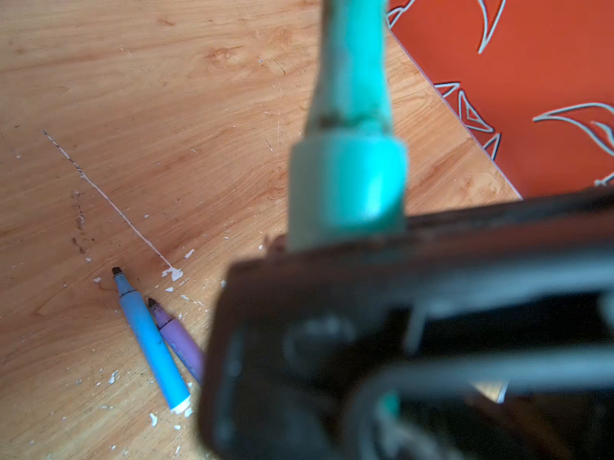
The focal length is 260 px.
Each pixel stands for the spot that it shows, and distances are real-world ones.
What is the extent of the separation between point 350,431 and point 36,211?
0.315 m

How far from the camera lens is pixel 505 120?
499 millimetres

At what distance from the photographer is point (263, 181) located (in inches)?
12.24

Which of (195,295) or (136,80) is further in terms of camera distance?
(136,80)

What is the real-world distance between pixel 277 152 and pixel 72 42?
0.786 ft

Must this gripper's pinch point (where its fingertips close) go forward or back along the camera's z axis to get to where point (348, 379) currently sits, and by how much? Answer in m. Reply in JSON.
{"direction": "back", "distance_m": 0.068}

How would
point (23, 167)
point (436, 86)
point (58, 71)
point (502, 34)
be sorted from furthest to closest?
point (436, 86) → point (502, 34) → point (58, 71) → point (23, 167)

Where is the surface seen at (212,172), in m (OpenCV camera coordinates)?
(-0.104, -0.060, 0.295)

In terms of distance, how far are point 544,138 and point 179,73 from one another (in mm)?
635

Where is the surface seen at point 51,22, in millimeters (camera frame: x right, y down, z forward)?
(-273, -208, 291)

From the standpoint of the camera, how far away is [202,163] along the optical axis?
29.5 cm

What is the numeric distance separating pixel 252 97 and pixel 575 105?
54.7cm

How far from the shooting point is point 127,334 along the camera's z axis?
22.9 centimetres

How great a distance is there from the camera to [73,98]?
0.274 m

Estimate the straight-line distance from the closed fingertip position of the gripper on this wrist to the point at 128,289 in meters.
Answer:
0.206

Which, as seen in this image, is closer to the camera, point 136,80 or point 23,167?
point 23,167

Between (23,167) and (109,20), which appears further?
(109,20)

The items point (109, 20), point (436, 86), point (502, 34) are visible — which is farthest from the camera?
point (436, 86)

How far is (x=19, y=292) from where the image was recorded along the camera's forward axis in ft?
0.713

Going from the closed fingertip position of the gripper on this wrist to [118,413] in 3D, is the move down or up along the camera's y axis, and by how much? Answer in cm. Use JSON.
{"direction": "down", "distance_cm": 8.3}

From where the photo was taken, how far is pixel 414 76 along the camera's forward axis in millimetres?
482

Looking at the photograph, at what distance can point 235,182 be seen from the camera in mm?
299

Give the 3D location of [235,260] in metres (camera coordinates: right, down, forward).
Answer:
(-0.072, 0.029, 0.273)

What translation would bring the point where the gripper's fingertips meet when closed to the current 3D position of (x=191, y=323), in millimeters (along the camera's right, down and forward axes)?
(-110, 31, 150)

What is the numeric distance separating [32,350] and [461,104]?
28.66 inches

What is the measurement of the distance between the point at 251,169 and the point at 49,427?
0.253m

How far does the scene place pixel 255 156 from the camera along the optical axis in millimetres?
318
